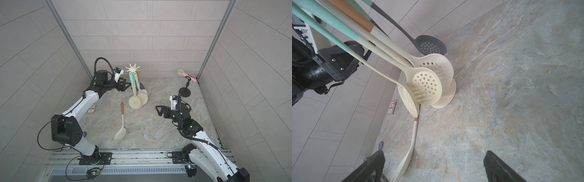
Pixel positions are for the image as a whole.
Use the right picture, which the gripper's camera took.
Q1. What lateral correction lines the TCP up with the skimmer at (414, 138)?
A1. 8.5 centimetres to the left

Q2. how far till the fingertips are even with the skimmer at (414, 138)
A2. About 25.0 centimetres

